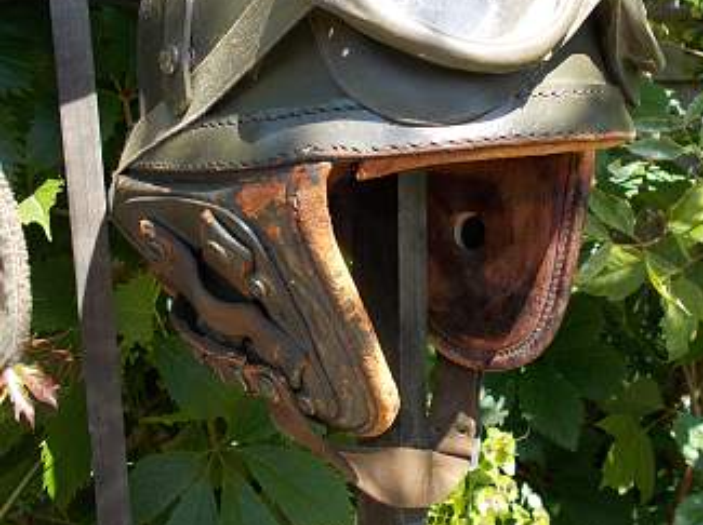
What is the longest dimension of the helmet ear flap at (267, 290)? about 173 mm
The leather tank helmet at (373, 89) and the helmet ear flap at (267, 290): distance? about 116 mm
